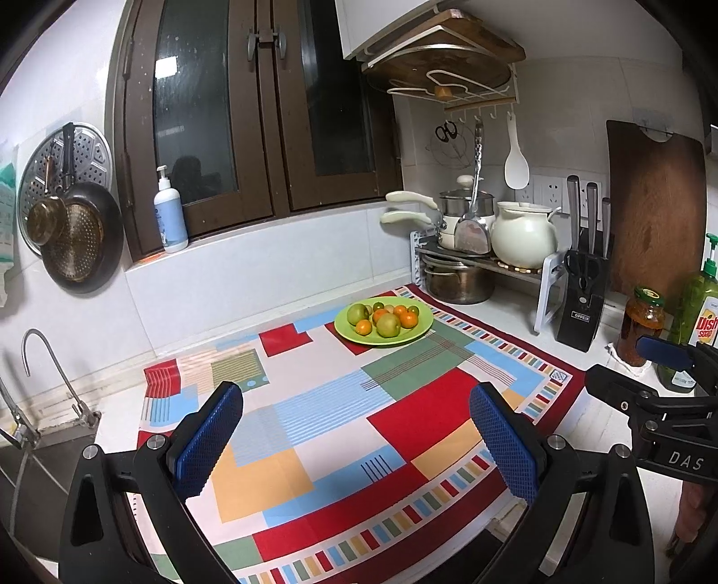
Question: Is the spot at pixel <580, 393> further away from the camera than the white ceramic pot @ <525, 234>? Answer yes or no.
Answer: no

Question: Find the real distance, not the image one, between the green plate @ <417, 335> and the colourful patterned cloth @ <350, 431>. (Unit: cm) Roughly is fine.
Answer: 25 centimetres

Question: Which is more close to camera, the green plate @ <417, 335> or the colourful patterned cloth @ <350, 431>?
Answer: the colourful patterned cloth

